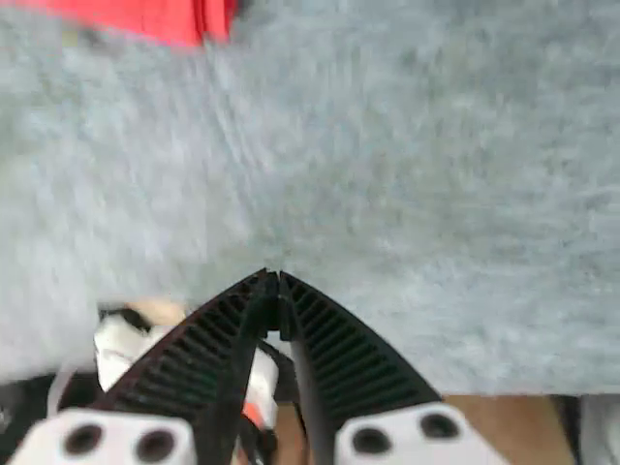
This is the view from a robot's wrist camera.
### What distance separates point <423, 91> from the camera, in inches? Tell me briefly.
5.9 inches or so.

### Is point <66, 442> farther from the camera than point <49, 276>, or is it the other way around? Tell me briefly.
That's point <49, 276>.

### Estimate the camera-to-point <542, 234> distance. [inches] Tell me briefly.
It's 6.8 inches away.

